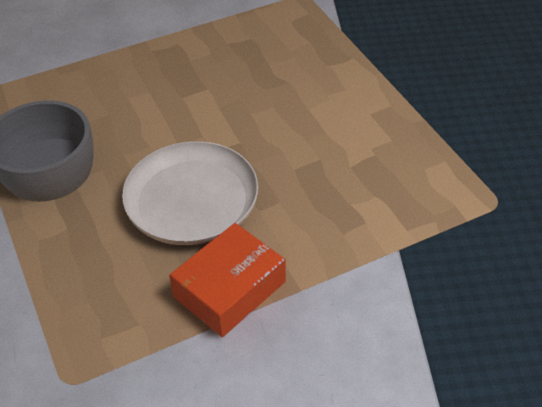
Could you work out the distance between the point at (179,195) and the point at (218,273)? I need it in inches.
4
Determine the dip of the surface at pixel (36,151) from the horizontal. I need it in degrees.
0
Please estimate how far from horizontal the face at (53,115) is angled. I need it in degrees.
86
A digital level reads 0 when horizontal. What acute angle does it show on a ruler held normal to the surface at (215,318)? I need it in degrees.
1
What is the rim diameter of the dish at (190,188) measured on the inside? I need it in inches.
4
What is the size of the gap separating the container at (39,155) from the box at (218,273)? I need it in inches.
5
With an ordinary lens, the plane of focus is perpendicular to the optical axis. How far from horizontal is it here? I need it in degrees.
42
